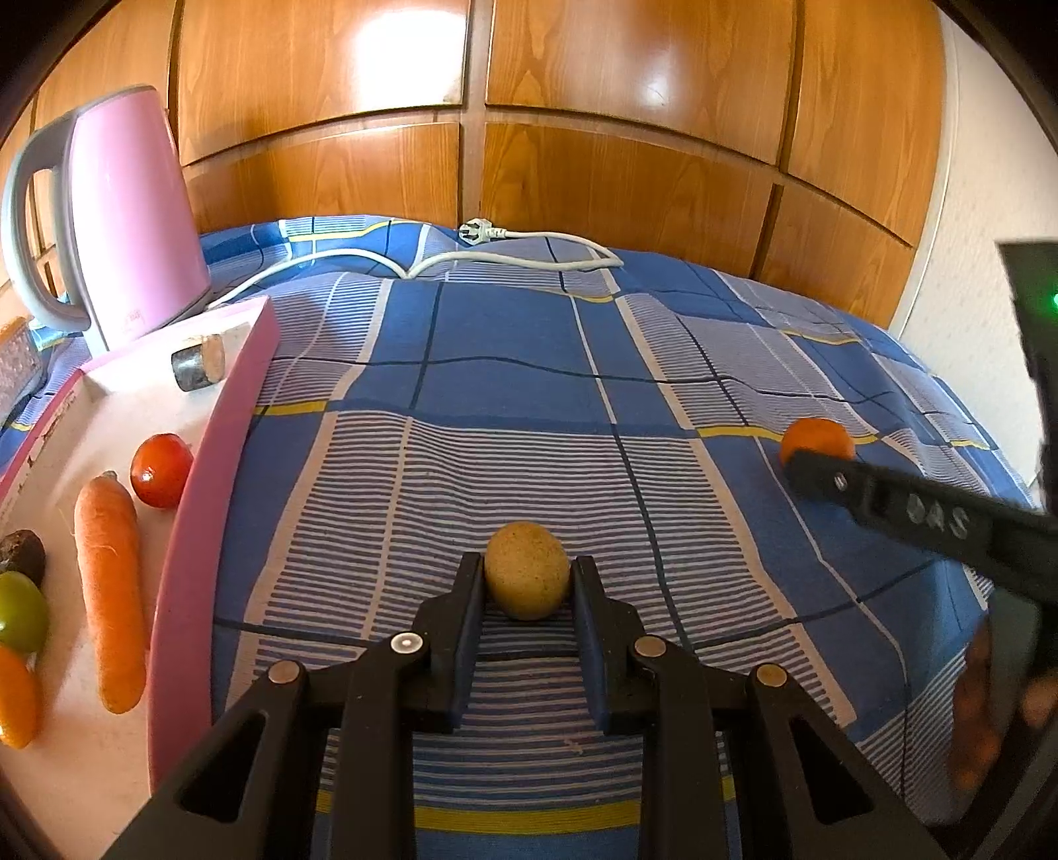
Looking at the picture, what's the actual width of the small tan round fruit at 527,565?
2.3 centimetres
How far off is the small tan round fruit at 527,565 from whoever took this picture?
10.6 centimetres
